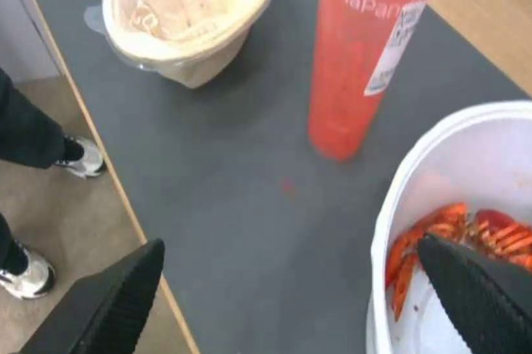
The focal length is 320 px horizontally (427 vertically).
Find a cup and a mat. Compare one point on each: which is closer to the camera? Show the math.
Cup: pixel (361, 56), depth ≈ 21.4 cm
Mat: pixel (244, 205), depth ≈ 28.8 cm
Depths: 21.4 < 28.8
Answer: cup
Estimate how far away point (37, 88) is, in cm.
134.8
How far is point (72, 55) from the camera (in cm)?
35.0
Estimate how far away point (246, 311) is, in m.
0.255
